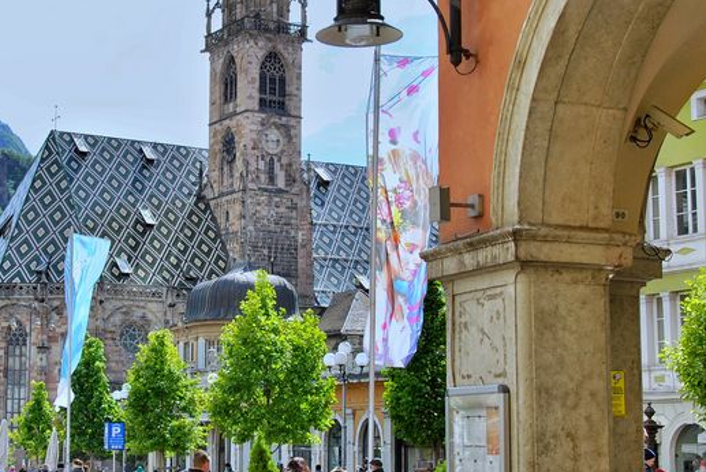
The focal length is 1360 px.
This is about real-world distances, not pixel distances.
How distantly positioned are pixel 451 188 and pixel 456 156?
0.77 ft

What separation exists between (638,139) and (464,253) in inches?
62.6

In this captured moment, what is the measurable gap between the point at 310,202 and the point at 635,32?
228 feet

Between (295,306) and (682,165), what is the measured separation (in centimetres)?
3705

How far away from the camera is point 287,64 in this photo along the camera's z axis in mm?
76982

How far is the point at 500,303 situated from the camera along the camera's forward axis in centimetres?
791

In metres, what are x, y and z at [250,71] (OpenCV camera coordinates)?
(-5.73, -9.23, 75.89)

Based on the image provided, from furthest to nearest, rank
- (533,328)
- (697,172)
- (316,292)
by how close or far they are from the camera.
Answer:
(316,292), (697,172), (533,328)

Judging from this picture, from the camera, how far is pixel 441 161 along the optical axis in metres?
8.80

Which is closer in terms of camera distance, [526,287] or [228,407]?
[526,287]

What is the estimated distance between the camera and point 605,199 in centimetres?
805

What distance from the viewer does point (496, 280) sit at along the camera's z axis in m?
7.95

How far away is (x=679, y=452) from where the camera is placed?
104 feet

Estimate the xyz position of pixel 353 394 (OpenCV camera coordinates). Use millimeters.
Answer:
(-13, 5951, 51136)

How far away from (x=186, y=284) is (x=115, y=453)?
49.5 feet

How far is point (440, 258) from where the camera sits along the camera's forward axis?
27.6 ft

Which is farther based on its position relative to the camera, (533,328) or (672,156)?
(672,156)

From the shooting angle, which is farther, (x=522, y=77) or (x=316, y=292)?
(x=316, y=292)

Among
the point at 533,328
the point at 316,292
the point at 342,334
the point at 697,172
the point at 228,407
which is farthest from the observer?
the point at 316,292

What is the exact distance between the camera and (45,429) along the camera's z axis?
202 ft

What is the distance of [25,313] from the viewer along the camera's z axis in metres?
72.5

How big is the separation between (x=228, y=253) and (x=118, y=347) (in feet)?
27.1

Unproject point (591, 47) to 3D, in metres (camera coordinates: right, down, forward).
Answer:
(1.34, -1.07, 7.78)
